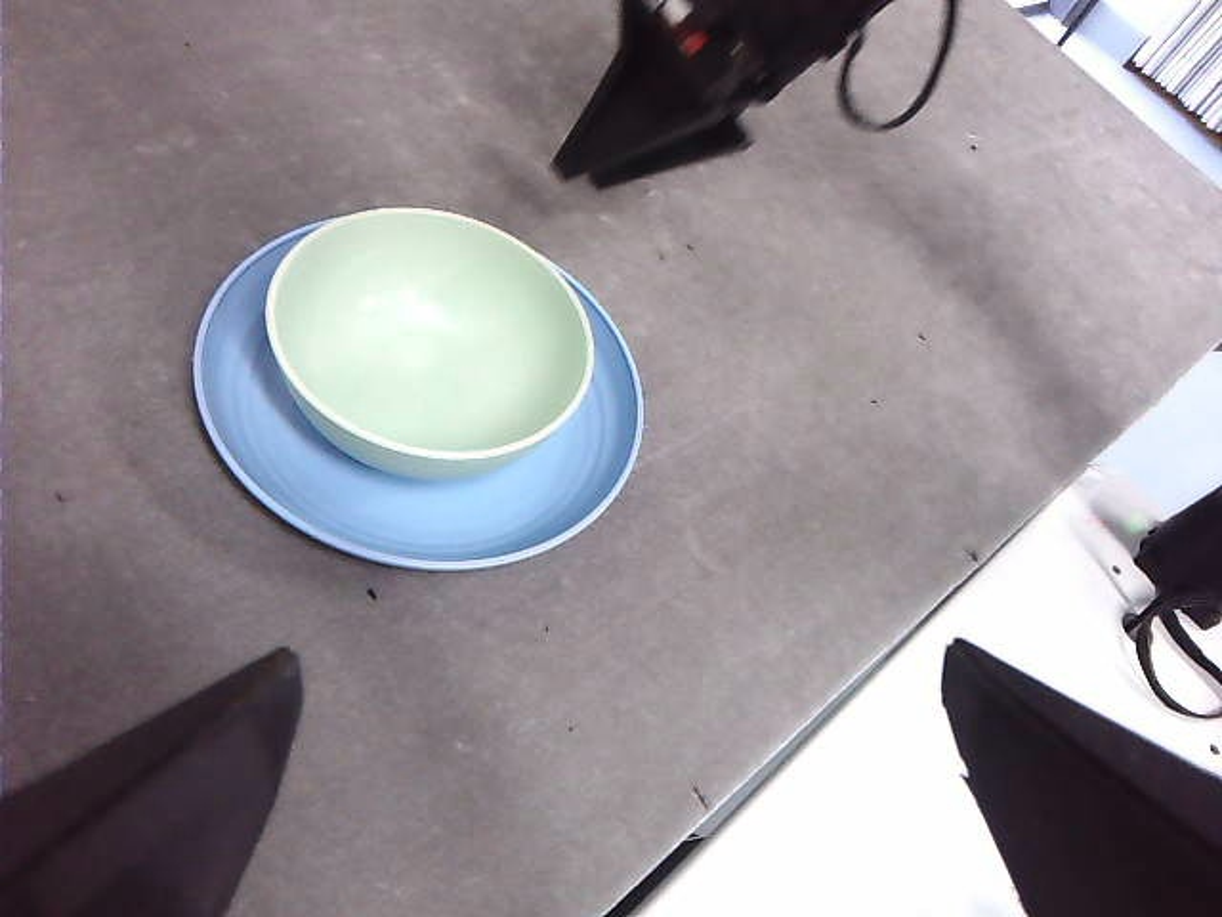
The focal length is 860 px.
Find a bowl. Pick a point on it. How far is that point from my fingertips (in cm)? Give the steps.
Where the fingertips would meet: pixel (632, 668), depth ~ 12.3 cm
Bowl: pixel (430, 339), depth ~ 43.5 cm
Forward = object depth - fingertip depth = 43.5 - 12.3 = 31.2 cm
Right of the fingertips ~ -9.9 cm
Down from the fingertips ~ -9.0 cm
Total distance = sqrt(forward**2 + right**2 + down**2) = sqrt(31.2**2 + (-9.9)**2 + (-9.0)**2) = 33.9 cm
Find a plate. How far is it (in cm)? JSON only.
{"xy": [510, 514], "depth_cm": 39.3}
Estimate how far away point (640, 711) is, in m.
0.369
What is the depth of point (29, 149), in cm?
42.3
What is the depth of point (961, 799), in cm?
39.8
